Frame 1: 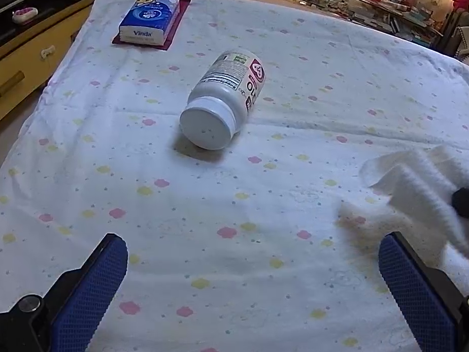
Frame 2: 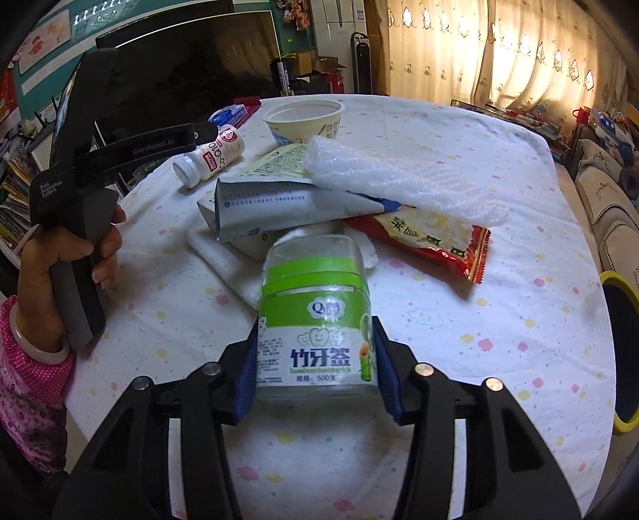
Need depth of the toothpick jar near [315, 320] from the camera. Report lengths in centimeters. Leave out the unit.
8.5
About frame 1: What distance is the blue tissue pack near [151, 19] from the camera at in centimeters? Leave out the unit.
31.1
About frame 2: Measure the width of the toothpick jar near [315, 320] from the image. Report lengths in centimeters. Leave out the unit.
4.5
